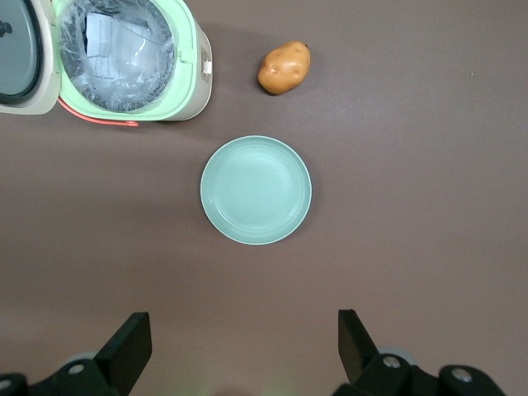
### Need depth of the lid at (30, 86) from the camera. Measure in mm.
I'd say 365 mm.

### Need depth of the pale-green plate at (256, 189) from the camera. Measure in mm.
I'd say 583 mm.

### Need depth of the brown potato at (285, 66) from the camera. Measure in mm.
I'd say 493 mm.

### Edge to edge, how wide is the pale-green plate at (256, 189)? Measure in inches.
Looks like 7.9 in.

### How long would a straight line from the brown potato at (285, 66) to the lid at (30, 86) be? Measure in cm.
They're about 33.7 cm apart.

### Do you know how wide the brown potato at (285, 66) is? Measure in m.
Close to 0.088 m.

